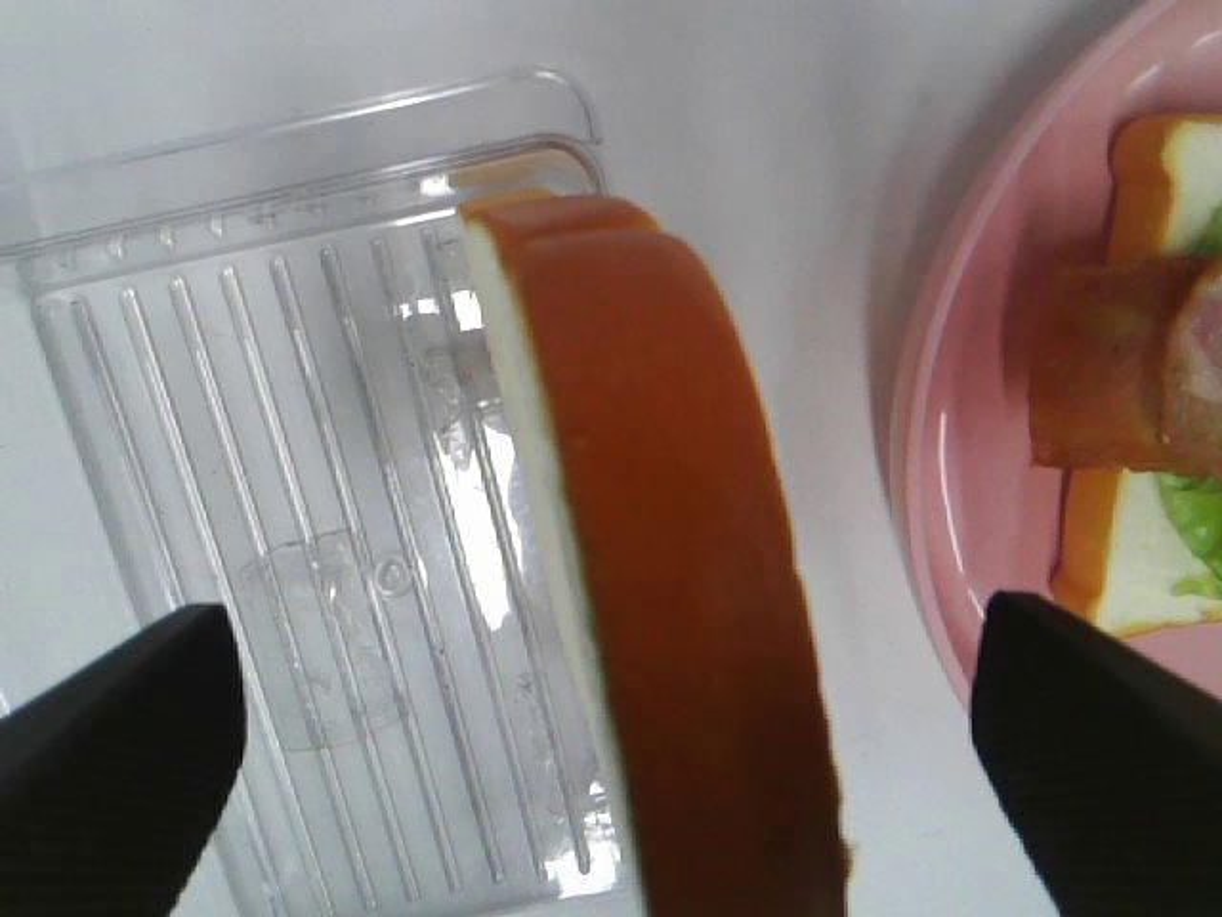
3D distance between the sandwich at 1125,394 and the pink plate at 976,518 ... 4.3 cm.
